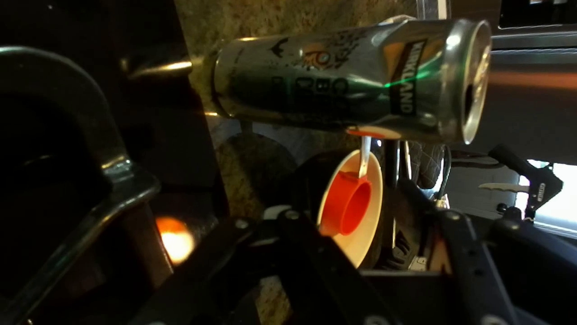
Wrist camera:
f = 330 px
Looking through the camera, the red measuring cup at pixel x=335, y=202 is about 26.7 cm away.
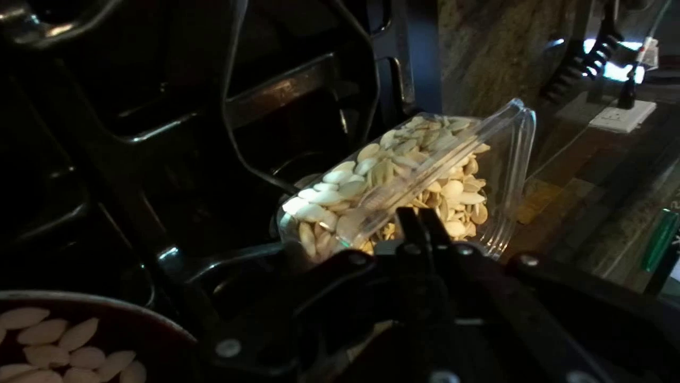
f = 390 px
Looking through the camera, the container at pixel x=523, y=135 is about 24.1 cm away.
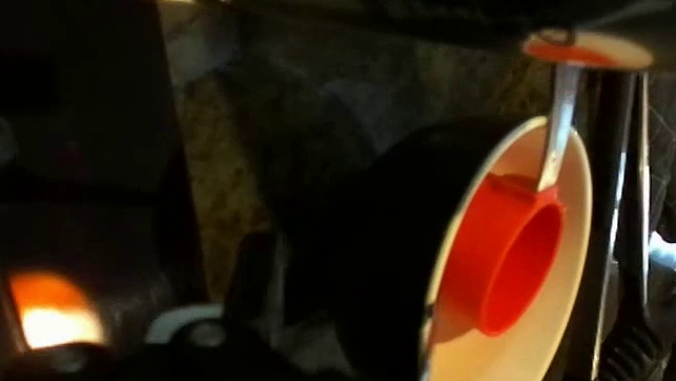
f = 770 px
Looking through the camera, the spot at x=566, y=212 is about 27.5 cm away.
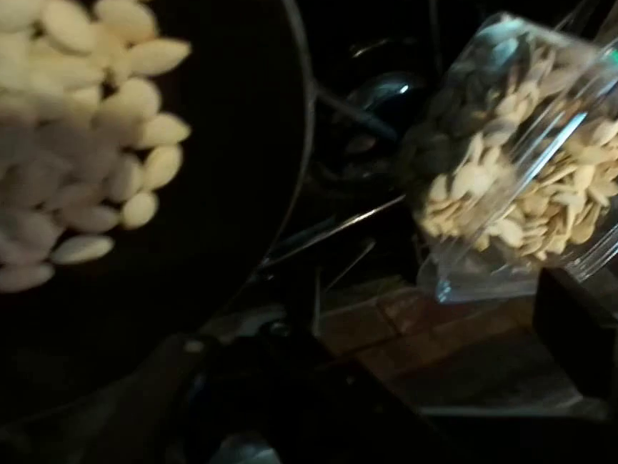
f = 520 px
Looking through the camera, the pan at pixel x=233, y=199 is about 19.4 cm away.
